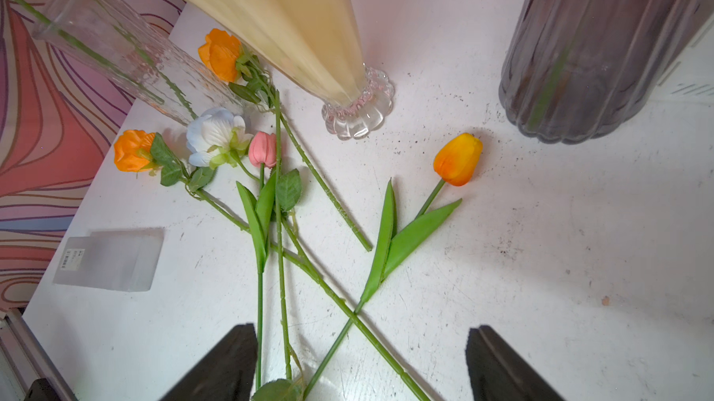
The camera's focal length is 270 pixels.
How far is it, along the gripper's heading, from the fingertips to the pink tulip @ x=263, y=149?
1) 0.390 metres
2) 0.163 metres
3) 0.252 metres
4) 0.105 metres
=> 3
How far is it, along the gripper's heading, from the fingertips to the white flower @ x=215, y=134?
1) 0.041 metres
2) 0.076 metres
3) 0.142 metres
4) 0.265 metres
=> 4
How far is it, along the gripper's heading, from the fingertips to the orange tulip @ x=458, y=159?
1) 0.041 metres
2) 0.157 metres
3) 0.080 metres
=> 2
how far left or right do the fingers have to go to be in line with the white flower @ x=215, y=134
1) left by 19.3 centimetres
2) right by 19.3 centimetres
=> 1
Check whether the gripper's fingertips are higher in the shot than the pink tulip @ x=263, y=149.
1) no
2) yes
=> 1
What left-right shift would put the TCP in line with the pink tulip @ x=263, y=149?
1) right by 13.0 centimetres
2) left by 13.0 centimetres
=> 2
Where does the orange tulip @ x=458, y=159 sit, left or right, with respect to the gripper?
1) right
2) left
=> 1
